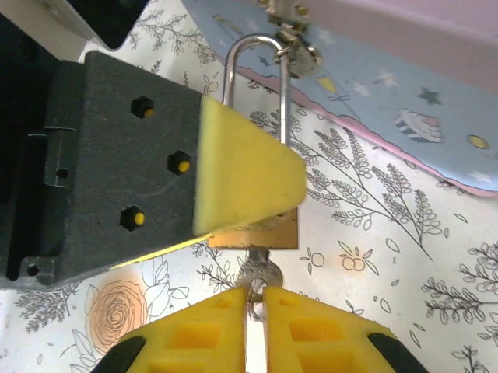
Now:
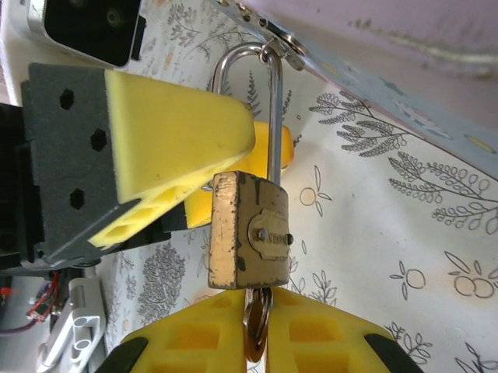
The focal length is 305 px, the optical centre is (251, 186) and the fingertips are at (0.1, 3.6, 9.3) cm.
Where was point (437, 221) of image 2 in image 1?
[335, 220]
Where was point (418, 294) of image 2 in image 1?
[318, 270]
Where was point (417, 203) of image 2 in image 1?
[323, 207]
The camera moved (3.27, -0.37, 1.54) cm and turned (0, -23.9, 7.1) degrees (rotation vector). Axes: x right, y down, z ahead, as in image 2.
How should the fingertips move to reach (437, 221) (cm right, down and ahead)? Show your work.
Match in image 1: (335, 220)
Lens distortion: small
With the camera's turn undone = (335, 220) rotated by (0, 23.9, -7.1) degrees = (505, 206)
Parallax in x = 505 - 437 = 68 px
Pixels from centre = 505 - 251 = 254 px
Depth = (focal length * move right - pixels from centre * move ahead) / parallax = (305 * 3.27 - 254 * 1.54) / 68 = (997.35 - 391.16) / 68 = 606.19 / 68 = 8.9 cm
Right of the camera = (x - centre x) * depth / focal length = (437 - 251) * 8.9 / 305 = 5.4 cm
Down from the camera = (y - centre y) * depth / focal length = (221 - 186) * 8.9 / 305 = 1.0 cm
From the fingertips = (right, down, depth) - fingertips = (5.4, 1.0, 8.9) - (0.1, 3.6, 9.3) = (5.3, -2.6, -0.4) cm
Between the fingers? no
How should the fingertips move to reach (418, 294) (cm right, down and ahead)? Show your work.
Match in image 1: (318, 270)
Lens distortion: small
With the camera's turn undone = (318, 270) rotated by (0, 23.9, -7.1) degrees = (488, 269)
Parallax in x = 488 - 418 = 70 px
Pixels from centre = 488 - 251 = 237 px
Depth = (focal length * move right - pixels from centre * move ahead) / parallax = (305 * 3.27 - 237 * 1.54) / 70 = (997.35 - 364.98) / 70 = 632.37 / 70 = 9.0 cm
Right of the camera = (x - centre x) * depth / focal length = (418 - 251) * 9.0 / 305 = 4.9 cm
Down from the camera = (y - centre y) * depth / focal length = (294 - 186) * 9.0 / 305 = 3.2 cm
From the fingertips = (right, down, depth) - fingertips = (4.9, 3.2, 9.0) - (0.1, 3.6, 9.3) = (4.8, -0.4, -0.3) cm
Between the fingers? maybe
